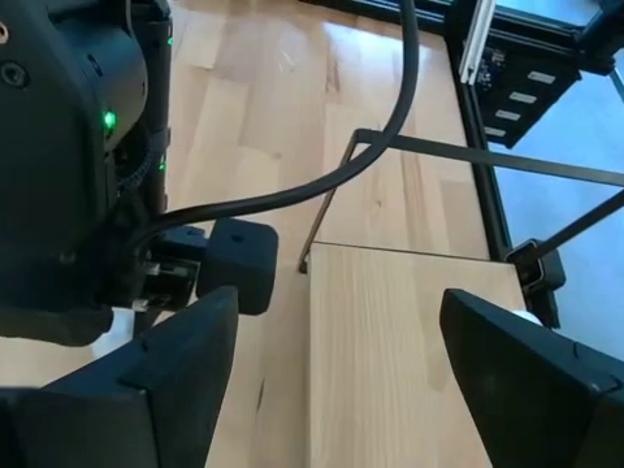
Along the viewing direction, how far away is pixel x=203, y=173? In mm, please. 427 mm
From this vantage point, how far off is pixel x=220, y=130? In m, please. 0.461 m
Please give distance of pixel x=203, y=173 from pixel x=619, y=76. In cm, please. 280.7 cm
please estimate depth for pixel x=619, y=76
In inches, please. 94.0 in
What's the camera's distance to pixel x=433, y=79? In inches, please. 23.7 in
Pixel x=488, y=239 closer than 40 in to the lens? Yep
